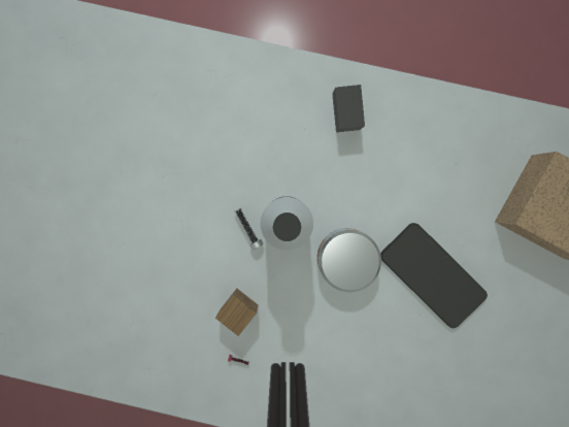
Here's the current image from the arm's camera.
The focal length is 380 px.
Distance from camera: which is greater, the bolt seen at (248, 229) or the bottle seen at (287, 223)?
I'd go with the bolt.
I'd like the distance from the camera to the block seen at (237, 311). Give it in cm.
The depth is 52.0 centimetres.
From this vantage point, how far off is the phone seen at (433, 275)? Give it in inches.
About 21.6 inches.
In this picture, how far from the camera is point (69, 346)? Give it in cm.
Roughly 56.4 centimetres from the viewpoint.
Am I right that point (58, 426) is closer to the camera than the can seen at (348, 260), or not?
no
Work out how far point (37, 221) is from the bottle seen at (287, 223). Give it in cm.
I'd say 39.4 centimetres.
